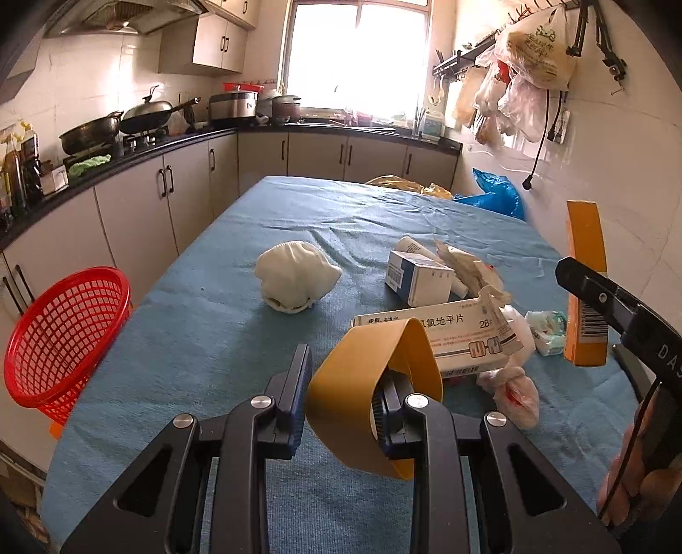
When the white crumpled wad at (x=294, y=277) and the curled yellow cardboard strip at (x=366, y=394) are compared by camera distance, the farther is the white crumpled wad.
Of the blue-covered table at (x=239, y=239) and the white-and-blue box at (x=420, y=277), the one sitting further away is the blue-covered table.
The camera sees the small tissue pack at (x=548, y=333) at a depth of twenty-one centimetres.
The estimated width of the white crumpled wad at (x=294, y=277) is six centimetres.
As the crow flies, the long white pill carton at (x=452, y=341) to the small tissue pack at (x=548, y=333) is sixteen centimetres.
